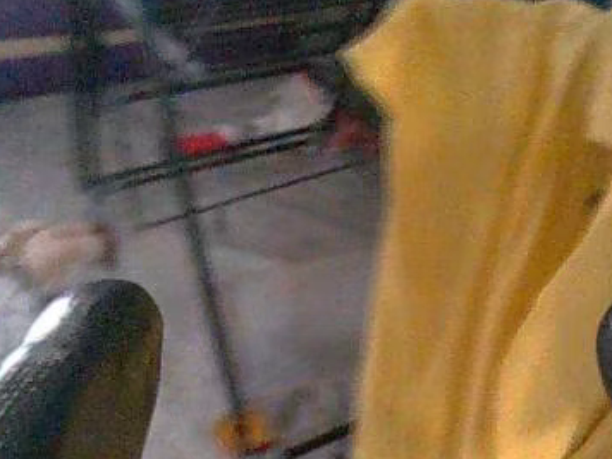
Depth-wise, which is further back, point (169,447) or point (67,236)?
point (67,236)
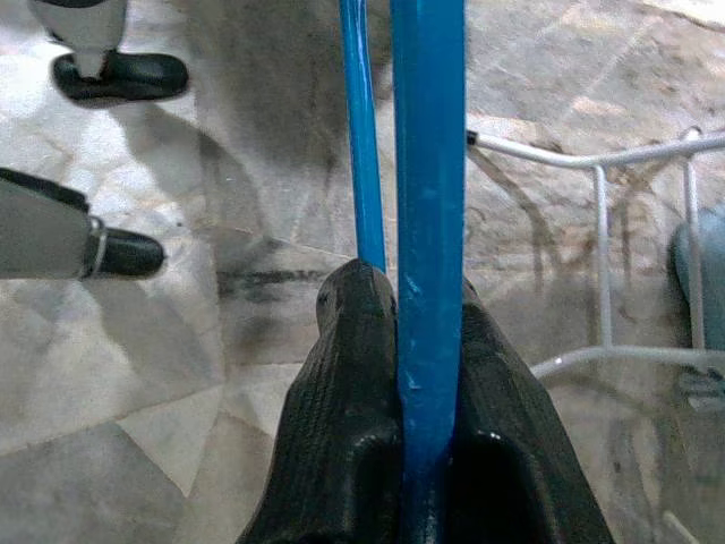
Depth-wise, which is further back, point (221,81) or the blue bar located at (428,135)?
point (221,81)
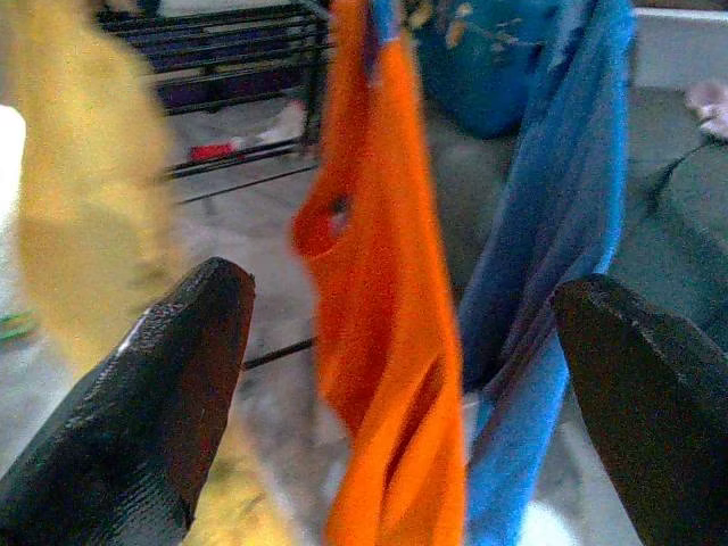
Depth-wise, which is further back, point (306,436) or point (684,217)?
point (306,436)
